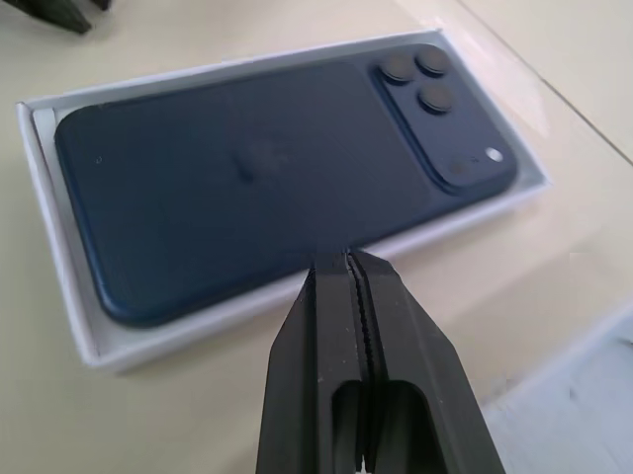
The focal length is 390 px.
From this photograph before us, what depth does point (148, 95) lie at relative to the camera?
13.4cm

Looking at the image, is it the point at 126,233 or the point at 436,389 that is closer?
the point at 436,389

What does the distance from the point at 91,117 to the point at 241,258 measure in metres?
0.07

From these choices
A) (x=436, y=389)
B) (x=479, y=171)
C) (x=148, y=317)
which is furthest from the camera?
(x=479, y=171)

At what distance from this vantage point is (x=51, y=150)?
0.12 metres

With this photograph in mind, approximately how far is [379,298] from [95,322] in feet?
0.27

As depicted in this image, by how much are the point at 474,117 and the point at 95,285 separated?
15.5cm

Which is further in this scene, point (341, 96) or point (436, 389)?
point (341, 96)

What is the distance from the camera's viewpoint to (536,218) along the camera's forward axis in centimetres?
18.9

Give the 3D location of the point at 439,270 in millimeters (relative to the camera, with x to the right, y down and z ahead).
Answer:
(54, 14, 165)

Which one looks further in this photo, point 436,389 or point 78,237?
point 78,237

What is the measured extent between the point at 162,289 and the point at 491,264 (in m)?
0.14

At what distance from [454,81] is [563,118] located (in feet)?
0.35

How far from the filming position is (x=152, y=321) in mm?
108

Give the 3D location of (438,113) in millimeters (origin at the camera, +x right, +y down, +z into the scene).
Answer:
(52, -51, 160)

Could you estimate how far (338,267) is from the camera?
0.265ft

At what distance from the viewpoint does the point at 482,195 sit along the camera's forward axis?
15.2cm

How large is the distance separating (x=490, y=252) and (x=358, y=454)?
0.14 m

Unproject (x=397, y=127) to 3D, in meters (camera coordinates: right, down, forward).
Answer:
(0.033, -0.043, 0.153)

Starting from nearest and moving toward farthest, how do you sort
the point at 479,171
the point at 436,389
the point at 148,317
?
the point at 436,389
the point at 148,317
the point at 479,171

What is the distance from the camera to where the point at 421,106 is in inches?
6.26

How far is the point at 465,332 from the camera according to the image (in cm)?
15.6

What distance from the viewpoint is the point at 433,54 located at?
170mm
